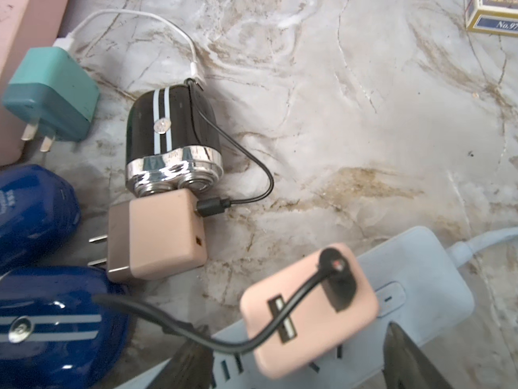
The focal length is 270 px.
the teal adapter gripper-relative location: Left by 158 millimetres, up by 62 millimetres, forward by 112 millimetres.
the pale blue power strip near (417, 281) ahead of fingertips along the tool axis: 32 millimetres.
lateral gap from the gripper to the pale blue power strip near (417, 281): Right by 55 millimetres.
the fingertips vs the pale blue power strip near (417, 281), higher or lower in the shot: Lower.
